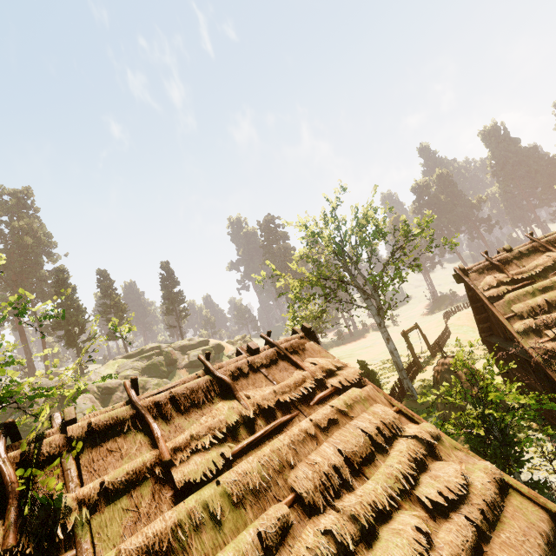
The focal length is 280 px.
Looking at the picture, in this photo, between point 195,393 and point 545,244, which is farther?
point 545,244

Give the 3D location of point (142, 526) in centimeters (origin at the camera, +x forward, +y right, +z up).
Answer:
(398, -195, -355)

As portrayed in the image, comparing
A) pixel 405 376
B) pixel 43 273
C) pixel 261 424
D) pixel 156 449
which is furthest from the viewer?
pixel 43 273

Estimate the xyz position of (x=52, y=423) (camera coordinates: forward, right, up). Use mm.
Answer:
(5094, -4131, -2666)

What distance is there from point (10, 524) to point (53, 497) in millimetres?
508

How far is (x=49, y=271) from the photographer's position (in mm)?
54062

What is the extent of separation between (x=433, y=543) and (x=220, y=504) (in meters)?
3.21

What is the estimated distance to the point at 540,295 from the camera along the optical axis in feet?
37.2

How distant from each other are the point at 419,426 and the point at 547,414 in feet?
38.0

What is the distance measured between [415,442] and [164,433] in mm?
4909

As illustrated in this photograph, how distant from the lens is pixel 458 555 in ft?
12.9

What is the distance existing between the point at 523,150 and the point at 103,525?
349 ft

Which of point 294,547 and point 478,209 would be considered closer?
point 294,547

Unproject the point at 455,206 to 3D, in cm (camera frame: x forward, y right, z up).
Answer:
(7706, 4925, 1987)

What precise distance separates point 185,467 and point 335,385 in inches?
148

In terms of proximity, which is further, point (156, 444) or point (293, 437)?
point (293, 437)

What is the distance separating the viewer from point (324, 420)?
228 inches

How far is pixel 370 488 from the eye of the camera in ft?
15.4

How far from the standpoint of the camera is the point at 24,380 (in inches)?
1195

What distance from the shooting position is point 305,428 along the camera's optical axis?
5.54 m

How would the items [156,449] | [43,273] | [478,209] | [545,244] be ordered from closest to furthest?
[156,449] < [545,244] < [43,273] < [478,209]

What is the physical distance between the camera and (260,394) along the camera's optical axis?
626 centimetres

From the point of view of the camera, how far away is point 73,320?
129ft
